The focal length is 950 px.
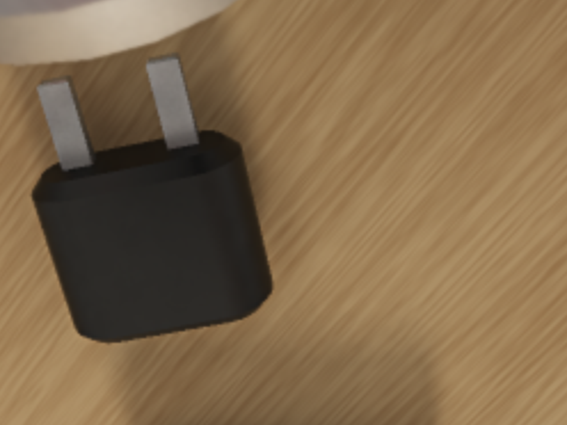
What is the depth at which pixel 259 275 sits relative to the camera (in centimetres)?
19.6

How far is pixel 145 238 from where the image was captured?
7.39 inches

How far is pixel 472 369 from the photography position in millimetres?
227

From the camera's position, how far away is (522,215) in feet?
0.69

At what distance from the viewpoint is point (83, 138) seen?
18.7cm

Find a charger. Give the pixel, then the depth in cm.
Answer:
(149, 220), 18.6 cm

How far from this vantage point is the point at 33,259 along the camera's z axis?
0.21 meters

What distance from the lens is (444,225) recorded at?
0.21 m

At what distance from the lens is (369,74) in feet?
0.64
